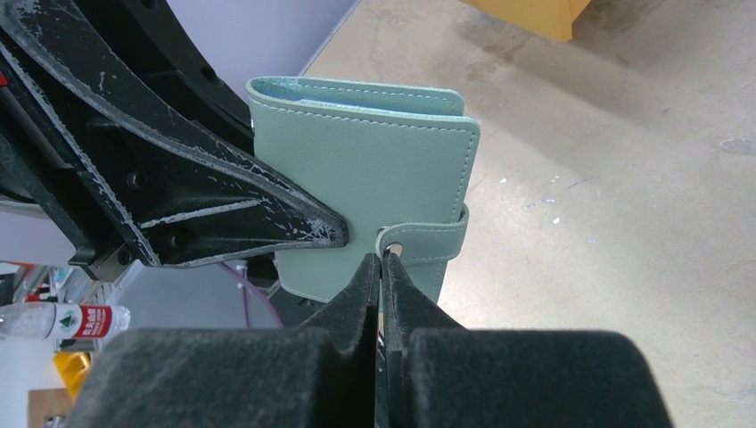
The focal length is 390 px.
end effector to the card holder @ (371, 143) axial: 1.8 centimeters
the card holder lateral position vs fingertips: 0.3 centimeters left
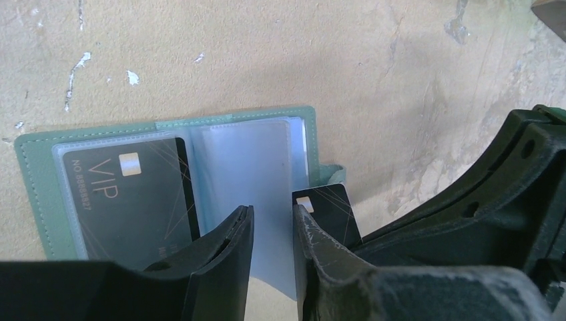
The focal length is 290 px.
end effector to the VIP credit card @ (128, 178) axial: 0.9 centimeters
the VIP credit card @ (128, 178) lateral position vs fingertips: 7.2 centimeters left
